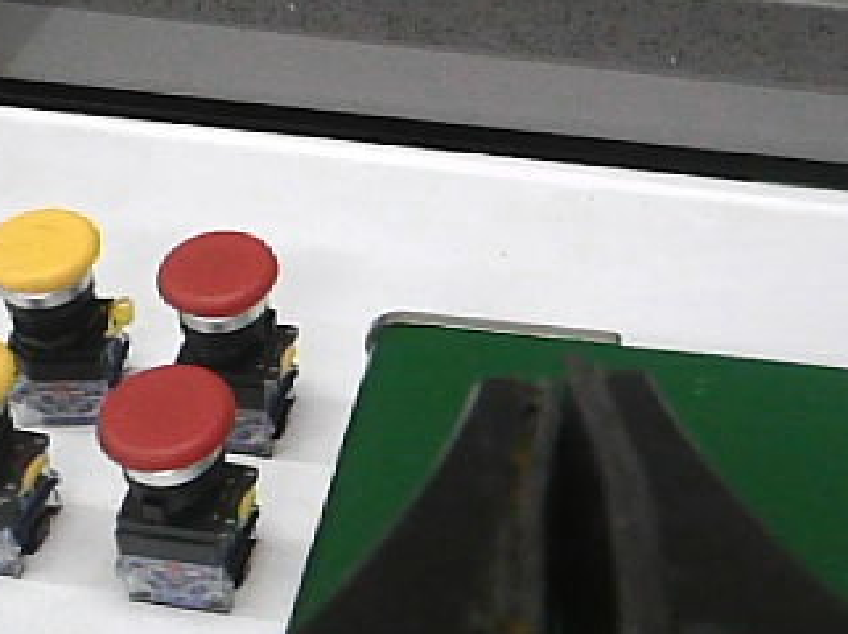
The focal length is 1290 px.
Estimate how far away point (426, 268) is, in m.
0.533
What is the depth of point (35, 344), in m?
0.436
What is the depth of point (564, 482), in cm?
11.9
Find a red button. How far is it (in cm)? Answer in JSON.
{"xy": [167, 418], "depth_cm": 36.8}
